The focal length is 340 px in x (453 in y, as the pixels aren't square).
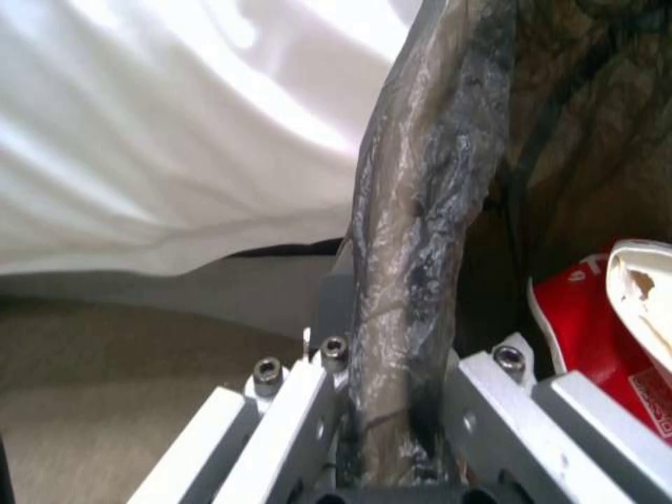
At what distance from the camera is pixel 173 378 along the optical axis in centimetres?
57.9

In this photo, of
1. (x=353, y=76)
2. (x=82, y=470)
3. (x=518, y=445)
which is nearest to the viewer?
(x=518, y=445)

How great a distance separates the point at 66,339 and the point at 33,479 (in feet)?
0.596

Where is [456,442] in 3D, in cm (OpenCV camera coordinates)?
(3.3, 3.9, 9.2)

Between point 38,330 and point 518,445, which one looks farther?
point 38,330

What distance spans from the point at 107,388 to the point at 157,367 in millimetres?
82

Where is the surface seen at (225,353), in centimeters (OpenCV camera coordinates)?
(-19.1, 13.1, 59.7)

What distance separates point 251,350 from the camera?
0.601 meters

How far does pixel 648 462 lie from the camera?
6.4 centimetres

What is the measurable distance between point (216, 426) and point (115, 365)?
634mm

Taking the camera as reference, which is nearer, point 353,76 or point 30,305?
point 353,76

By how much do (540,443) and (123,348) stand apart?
69.2 centimetres

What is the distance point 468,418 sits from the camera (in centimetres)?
8.7

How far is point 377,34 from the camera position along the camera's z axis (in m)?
0.263

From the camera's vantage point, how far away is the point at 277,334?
2.017ft

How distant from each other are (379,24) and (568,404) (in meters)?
0.245

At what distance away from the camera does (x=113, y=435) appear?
53.0cm

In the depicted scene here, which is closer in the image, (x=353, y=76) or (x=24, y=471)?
(x=353, y=76)

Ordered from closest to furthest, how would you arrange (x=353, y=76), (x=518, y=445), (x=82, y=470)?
(x=518, y=445) < (x=353, y=76) < (x=82, y=470)

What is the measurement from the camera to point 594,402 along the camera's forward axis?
76 mm

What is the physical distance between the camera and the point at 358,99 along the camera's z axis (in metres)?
0.284

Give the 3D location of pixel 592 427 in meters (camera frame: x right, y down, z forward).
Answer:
(0.055, 0.028, 0.072)
